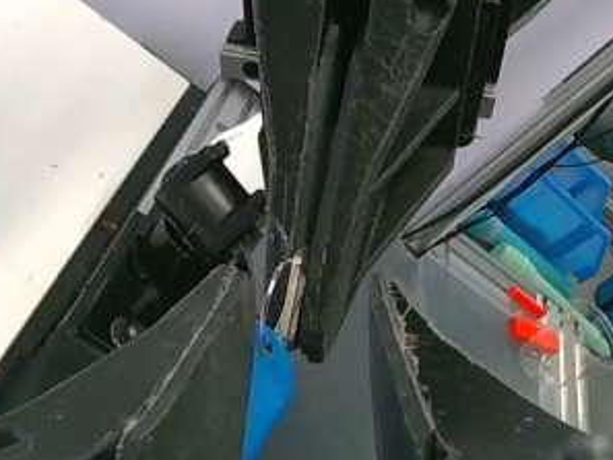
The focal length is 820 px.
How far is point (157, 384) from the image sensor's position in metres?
0.09

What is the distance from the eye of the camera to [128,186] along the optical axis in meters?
0.73

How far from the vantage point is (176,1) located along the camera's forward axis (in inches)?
34.26

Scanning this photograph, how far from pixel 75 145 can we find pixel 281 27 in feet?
1.93

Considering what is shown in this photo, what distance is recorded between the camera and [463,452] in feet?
0.23

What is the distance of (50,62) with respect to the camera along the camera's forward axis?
2.493 feet

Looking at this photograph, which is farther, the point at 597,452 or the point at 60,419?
the point at 60,419

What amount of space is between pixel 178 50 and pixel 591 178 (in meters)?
0.66

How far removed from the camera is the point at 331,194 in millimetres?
175

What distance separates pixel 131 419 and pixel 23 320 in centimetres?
55.4

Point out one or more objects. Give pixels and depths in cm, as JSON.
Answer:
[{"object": "blue key", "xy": [269, 399], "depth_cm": 16.9}]

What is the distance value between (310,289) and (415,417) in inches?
3.67

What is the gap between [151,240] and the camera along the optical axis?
664mm

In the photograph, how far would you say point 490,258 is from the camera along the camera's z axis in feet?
3.41

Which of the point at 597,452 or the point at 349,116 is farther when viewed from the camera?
the point at 349,116

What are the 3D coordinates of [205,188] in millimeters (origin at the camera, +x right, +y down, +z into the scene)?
(-73, -30, 589)

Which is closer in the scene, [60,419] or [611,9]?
[60,419]

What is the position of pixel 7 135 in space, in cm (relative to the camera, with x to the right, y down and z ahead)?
(-25.0, -8.0, 68.4)
